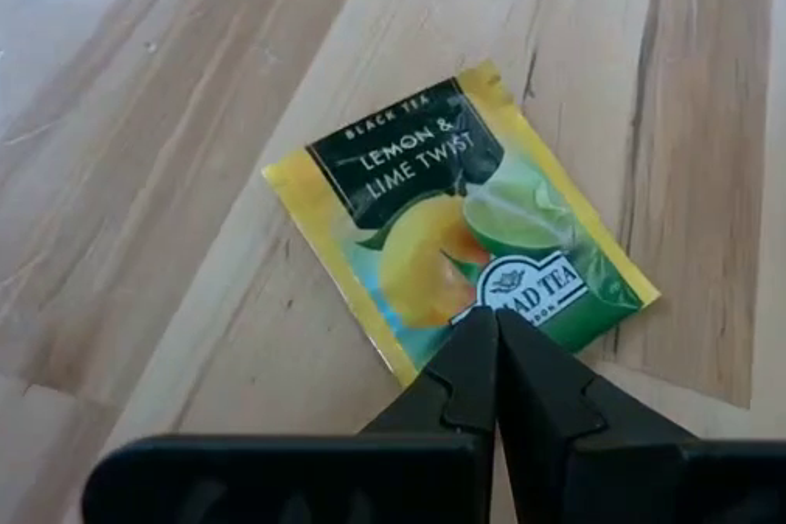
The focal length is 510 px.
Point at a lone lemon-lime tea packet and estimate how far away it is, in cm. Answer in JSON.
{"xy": [460, 220], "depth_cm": 11.3}
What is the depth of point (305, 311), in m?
0.103
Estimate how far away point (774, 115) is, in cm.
14.4
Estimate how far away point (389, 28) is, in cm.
13.1
